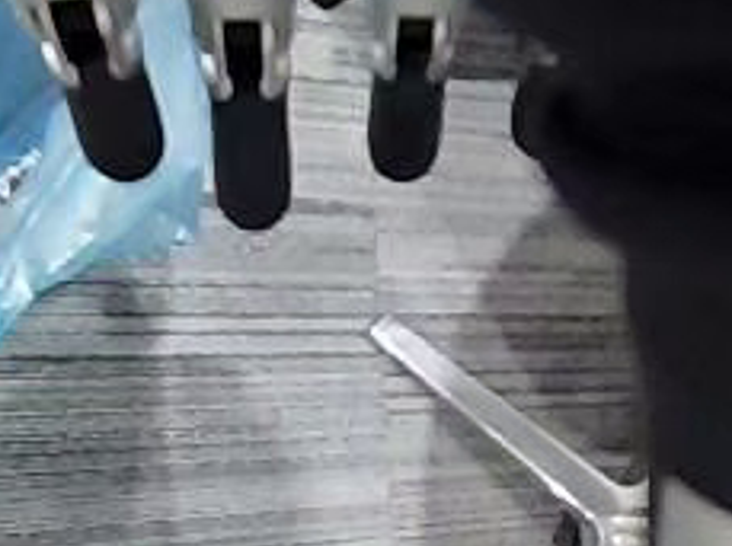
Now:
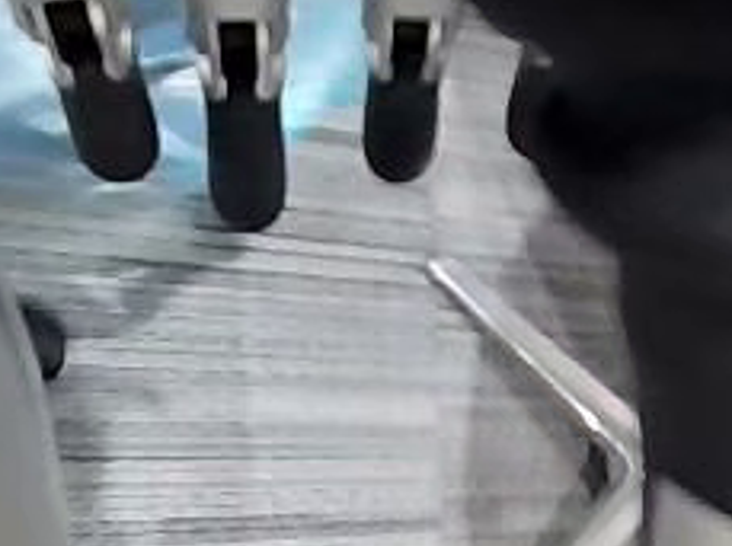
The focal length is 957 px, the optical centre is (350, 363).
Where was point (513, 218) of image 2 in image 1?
[467, 272]
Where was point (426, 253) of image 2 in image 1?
[369, 319]
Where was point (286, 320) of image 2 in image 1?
[211, 406]
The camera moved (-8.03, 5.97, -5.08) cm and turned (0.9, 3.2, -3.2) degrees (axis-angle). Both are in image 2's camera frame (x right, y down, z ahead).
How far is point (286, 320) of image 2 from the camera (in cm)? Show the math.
Match in image 1: (211, 406)
Lens distortion: small
Corrected for the turn = (211, 406) rotated by (-0.9, -3.2, 3.2) degrees = (153, 412)
Disparity in x = 153 - 286 = -133 px
Pixels from centre = 153 - 350 = -197 px
Depth = (focal length · move right - pixels from centre · move ahead) / disparity = (957 · (-8.03) - (-197) · (-5.08)) / (-133) = (-7684.71 - 1000.76) / (-133) = -8685.47 / (-133) = 65.3 cm
